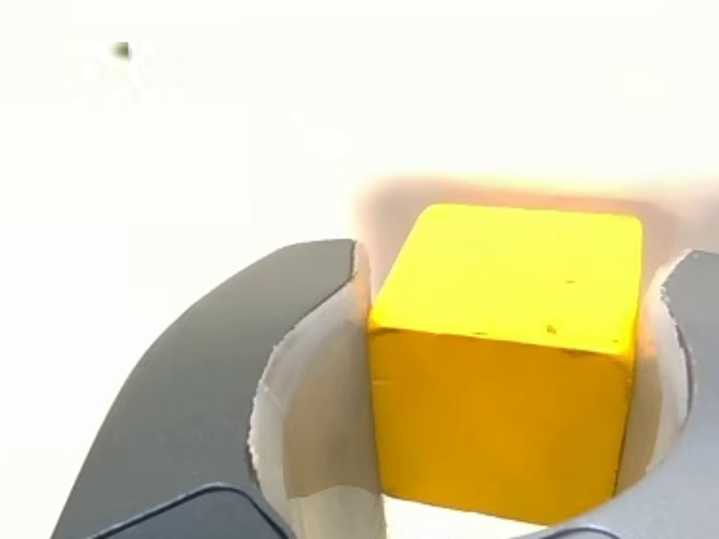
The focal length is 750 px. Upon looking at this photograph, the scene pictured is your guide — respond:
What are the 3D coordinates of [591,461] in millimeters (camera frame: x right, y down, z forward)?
(35, 29, 111)

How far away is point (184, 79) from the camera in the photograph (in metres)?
0.16

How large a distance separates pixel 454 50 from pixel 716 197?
0.06 m

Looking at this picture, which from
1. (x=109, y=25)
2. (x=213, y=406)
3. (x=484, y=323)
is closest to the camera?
(x=213, y=406)

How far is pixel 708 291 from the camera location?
9.0cm

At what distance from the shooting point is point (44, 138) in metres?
0.18

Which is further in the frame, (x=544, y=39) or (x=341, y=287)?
(x=544, y=39)

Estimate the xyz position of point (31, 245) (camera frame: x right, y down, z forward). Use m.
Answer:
(-0.086, -0.006, 0.197)

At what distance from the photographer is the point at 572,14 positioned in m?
0.13

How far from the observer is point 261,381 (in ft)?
0.28

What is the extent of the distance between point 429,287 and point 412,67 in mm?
48

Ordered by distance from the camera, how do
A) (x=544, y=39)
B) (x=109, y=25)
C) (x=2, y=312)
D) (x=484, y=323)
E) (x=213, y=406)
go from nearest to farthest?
(x=213, y=406), (x=484, y=323), (x=544, y=39), (x=109, y=25), (x=2, y=312)

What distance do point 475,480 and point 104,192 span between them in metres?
0.11

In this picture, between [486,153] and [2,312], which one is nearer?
[486,153]

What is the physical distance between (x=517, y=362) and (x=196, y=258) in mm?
100

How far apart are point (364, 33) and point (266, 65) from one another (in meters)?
0.02

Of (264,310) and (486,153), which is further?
(486,153)

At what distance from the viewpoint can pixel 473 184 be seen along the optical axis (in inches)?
5.98

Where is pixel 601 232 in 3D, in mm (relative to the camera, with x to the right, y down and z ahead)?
(42, -6, 129)

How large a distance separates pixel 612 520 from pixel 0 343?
20.5cm

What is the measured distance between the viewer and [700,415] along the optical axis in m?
0.07

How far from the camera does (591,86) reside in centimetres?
13.6

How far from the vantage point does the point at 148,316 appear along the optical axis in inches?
7.80
